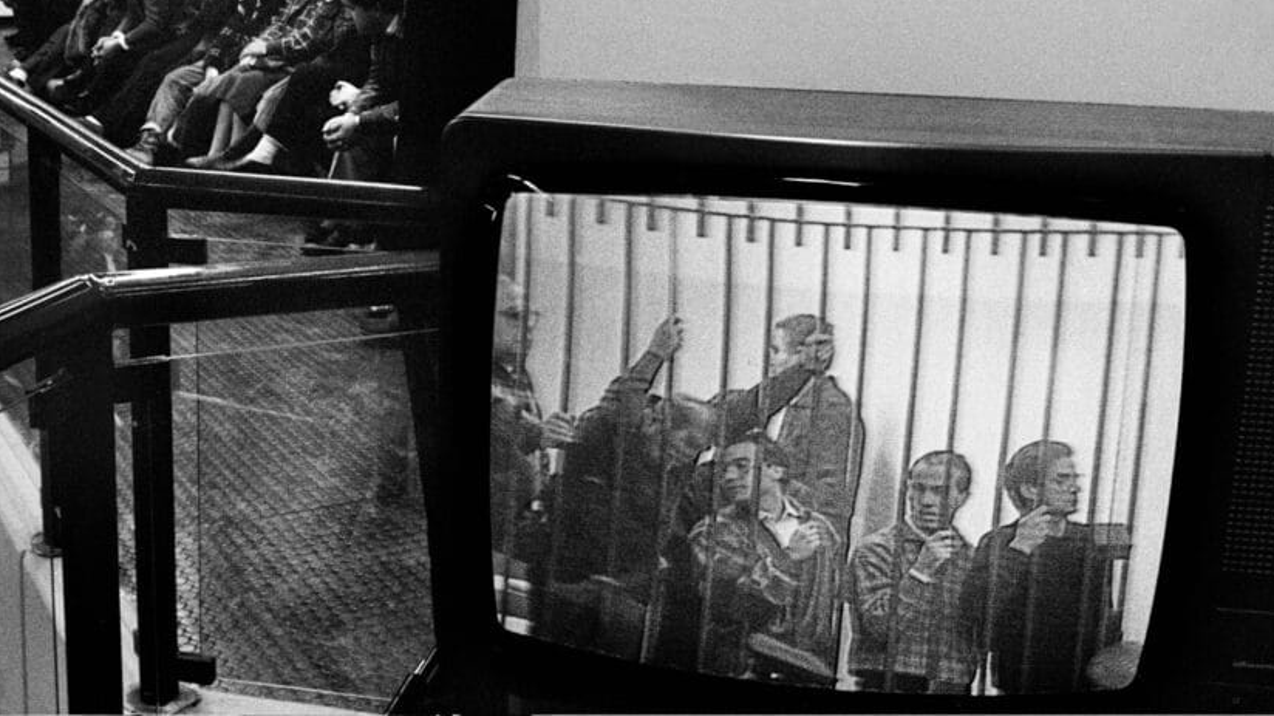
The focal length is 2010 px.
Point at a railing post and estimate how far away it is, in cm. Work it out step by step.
Location: (39, 279)
Edge pixels: (39, 130), (48, 555)
Size in pixels = sqrt((48 - 39)**2 + (555 - 130)**2) = 425 px
Real size ~ 103.6 cm
Distance from the camera = focal length * real size / size in pixels = 2010 * 103.6 / 425 = 490.0 cm
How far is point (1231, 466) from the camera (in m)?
2.256
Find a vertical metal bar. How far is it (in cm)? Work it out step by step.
Location: (153, 473)
Edge pixels: (144, 198), (163, 702)
Size in pixels = sqrt((163 - 144)**2 + (702 - 198)**2) = 504 px
Real size ~ 87.1 cm
Distance from the camera = focal length * real size / size in pixels = 2010 * 87.1 / 504 = 347.4 cm
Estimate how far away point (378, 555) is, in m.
3.502
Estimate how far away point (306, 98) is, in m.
5.656
